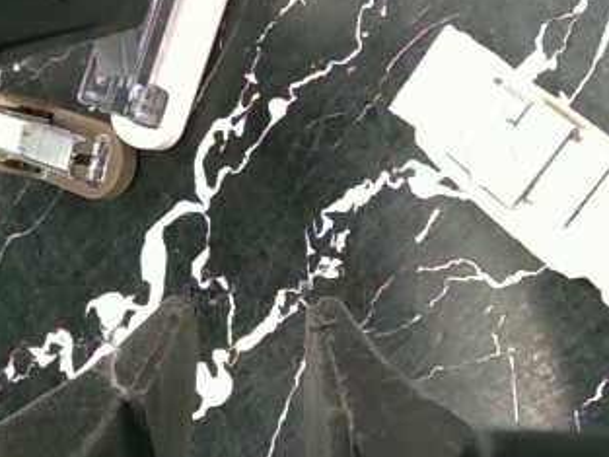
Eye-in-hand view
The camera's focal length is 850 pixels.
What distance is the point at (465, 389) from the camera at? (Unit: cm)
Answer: roughly 22.6 centimetres
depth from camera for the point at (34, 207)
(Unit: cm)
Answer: roughly 32.6 centimetres
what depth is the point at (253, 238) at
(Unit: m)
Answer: roughly 0.269 metres
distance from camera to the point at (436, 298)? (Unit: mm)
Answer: roughly 235 millimetres
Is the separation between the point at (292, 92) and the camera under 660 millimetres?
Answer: yes
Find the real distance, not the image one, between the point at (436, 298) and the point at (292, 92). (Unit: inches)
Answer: roughly 3.1 inches
